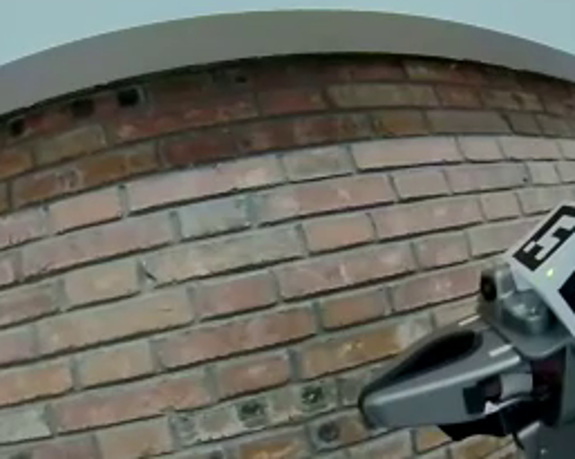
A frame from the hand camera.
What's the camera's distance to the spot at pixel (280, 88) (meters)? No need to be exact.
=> ~0.59 meters.
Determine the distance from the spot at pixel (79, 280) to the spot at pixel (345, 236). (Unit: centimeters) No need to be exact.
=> ~41 centimeters.
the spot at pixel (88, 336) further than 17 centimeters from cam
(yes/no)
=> Yes.
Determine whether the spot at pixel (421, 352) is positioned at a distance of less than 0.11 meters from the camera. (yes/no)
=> No.
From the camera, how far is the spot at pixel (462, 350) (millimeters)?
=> ~231 millimeters.
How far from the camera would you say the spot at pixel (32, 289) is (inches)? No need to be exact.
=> ~15 inches.
